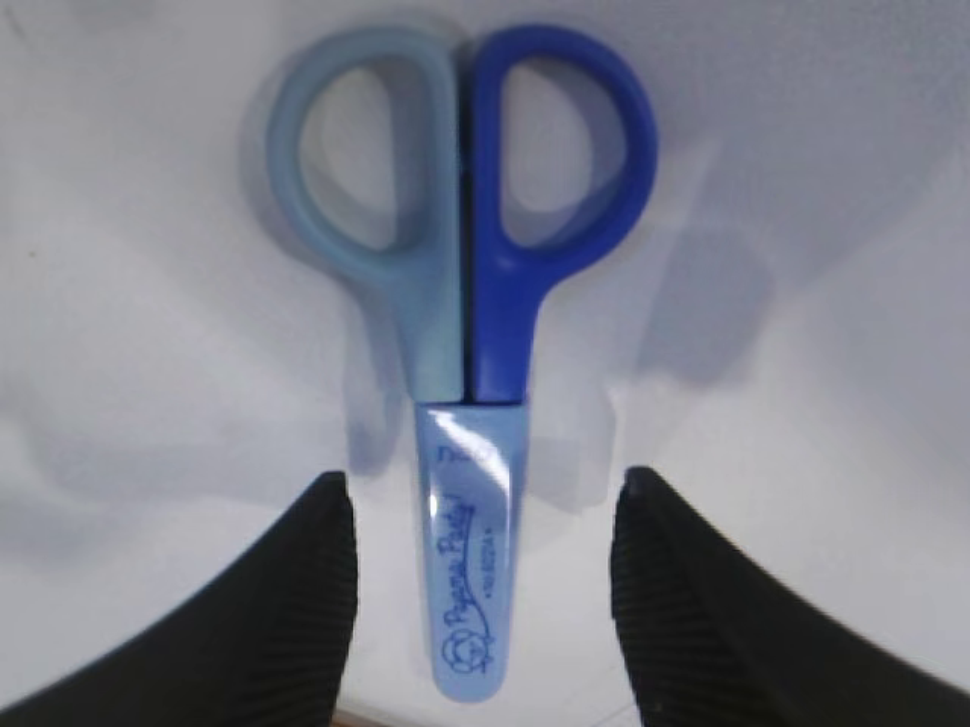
Vertical fingertip aim correction toward the small blue scissors at pixel (x=464, y=311) (wrist cam): up
camera range to the small blue scissors at pixel (x=464, y=311): 11.1 centimetres
